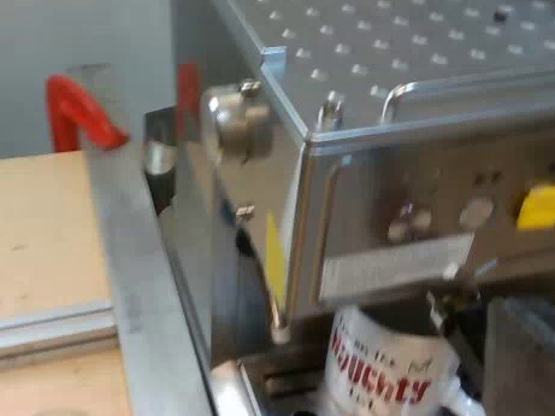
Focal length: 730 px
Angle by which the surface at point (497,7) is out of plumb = 89°
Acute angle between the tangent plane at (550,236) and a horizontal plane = 90°
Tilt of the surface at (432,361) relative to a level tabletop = 89°
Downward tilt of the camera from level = 41°
